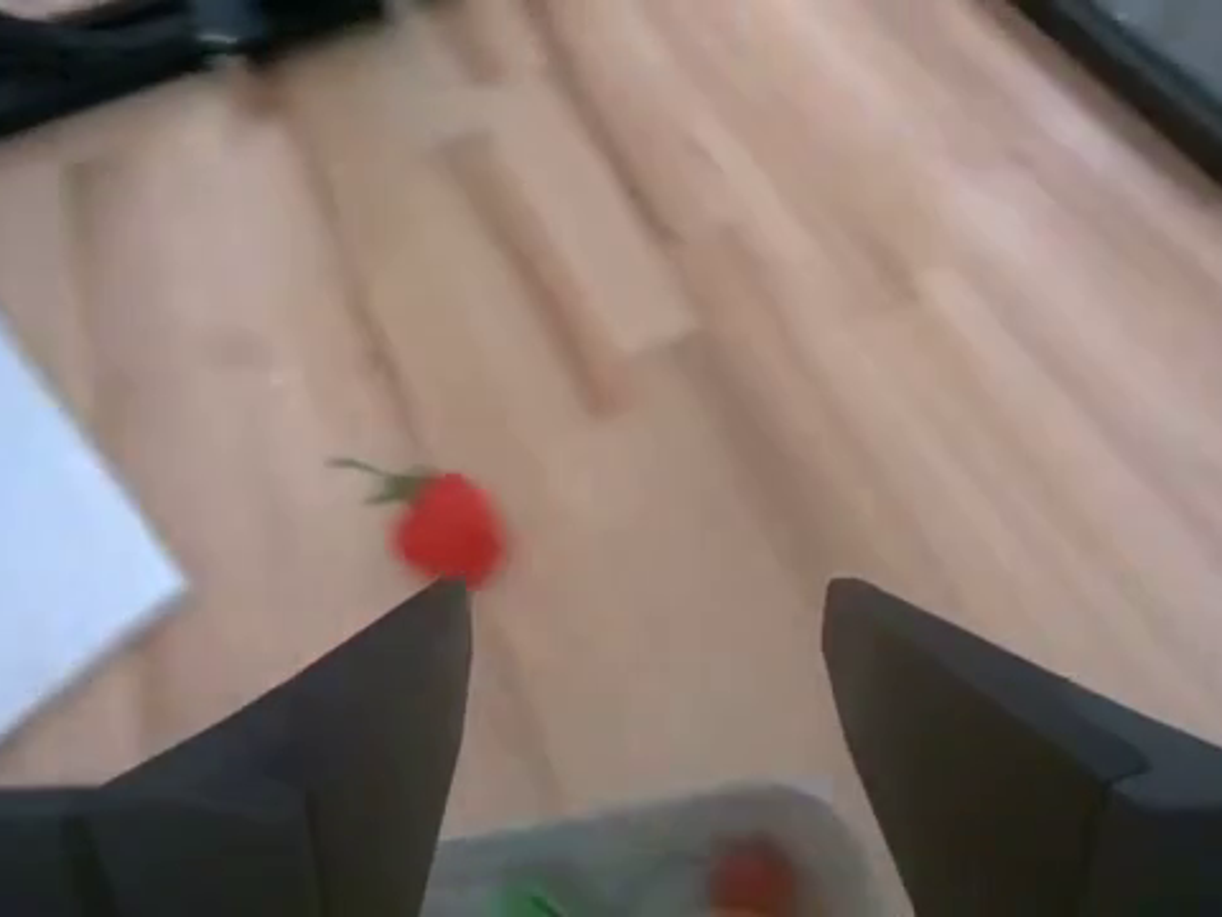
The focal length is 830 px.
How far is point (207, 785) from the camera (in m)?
0.06
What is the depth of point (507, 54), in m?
0.48
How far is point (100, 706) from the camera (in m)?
0.32
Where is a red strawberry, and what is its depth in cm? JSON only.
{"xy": [449, 531], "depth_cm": 31.1}
